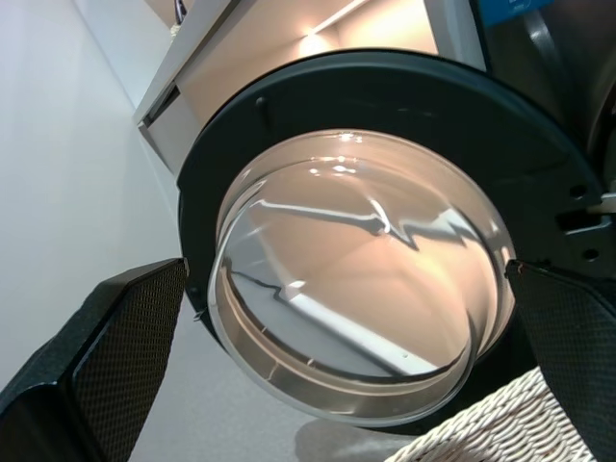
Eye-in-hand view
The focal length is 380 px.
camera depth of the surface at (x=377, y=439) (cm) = 70
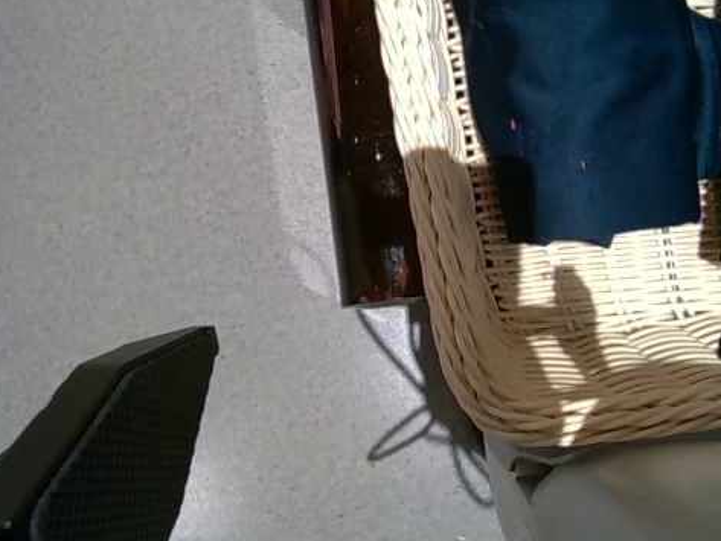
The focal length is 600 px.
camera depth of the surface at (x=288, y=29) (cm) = 66
